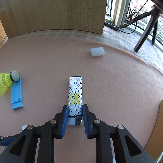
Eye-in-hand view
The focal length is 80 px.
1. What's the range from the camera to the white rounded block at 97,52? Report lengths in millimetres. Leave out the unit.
165
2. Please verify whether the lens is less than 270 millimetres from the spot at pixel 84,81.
Yes
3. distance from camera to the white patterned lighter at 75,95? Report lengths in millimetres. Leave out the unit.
120
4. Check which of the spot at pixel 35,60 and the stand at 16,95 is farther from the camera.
spot at pixel 35,60
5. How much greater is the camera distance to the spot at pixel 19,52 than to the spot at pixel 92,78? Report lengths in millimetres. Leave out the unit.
42
